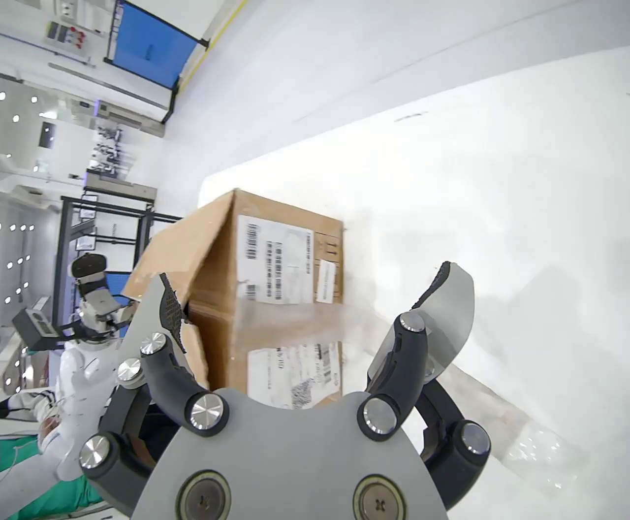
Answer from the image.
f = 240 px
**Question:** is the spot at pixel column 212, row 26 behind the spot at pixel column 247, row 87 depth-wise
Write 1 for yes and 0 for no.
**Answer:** 1

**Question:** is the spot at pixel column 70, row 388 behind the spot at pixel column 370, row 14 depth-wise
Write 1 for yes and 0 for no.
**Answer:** 0

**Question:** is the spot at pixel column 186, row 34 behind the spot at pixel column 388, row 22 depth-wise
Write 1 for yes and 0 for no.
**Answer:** 1

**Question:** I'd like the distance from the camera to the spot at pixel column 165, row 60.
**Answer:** Approximately 3.45 m.

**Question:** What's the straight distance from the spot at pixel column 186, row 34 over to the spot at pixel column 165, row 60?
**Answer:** Approximately 0.73 m.

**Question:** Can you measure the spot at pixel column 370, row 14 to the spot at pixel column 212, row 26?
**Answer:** Approximately 2.83 m.

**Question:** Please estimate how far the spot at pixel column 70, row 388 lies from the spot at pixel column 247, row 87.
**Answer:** Approximately 2.36 m.

